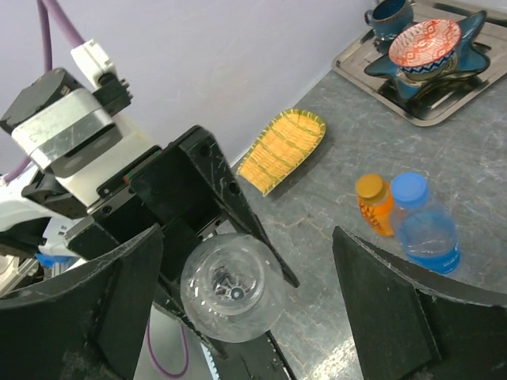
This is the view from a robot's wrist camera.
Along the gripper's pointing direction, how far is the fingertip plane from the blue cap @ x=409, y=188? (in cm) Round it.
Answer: 11cm
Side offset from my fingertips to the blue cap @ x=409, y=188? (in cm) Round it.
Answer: Right 15cm
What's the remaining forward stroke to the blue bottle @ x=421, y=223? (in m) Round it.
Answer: 0.10m
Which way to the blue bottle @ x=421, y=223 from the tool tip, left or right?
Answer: Right
